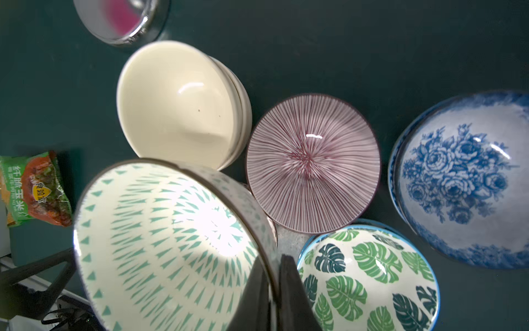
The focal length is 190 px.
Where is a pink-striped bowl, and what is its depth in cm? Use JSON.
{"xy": [312, 163], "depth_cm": 20.2}
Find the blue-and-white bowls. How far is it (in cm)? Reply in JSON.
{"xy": [458, 178], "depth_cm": 17.1}
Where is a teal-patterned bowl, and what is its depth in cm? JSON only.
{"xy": [160, 238], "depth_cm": 13.2}
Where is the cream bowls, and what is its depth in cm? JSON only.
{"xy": [171, 100], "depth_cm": 20.2}
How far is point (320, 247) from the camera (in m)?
0.215
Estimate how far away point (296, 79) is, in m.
0.223
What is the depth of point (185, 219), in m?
0.140
